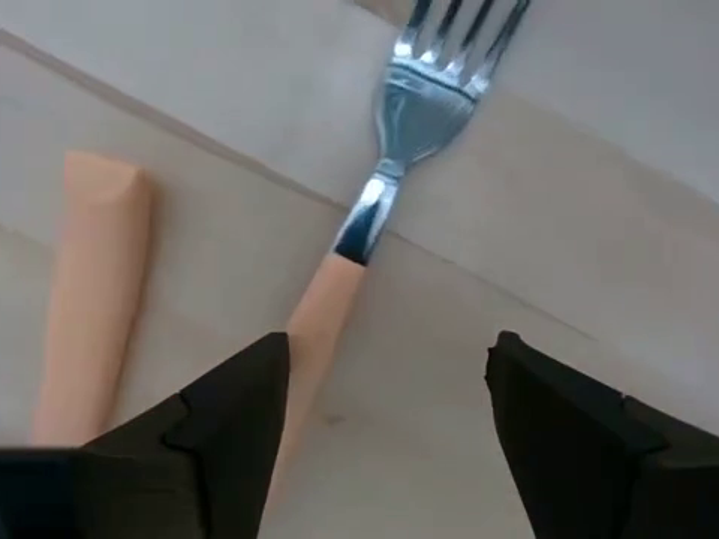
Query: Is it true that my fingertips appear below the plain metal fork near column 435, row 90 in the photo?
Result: yes
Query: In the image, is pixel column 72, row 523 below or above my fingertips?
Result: below
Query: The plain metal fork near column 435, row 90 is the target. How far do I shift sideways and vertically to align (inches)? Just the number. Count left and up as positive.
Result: -0.4, 2.2
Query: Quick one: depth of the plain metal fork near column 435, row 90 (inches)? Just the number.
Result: 4.4
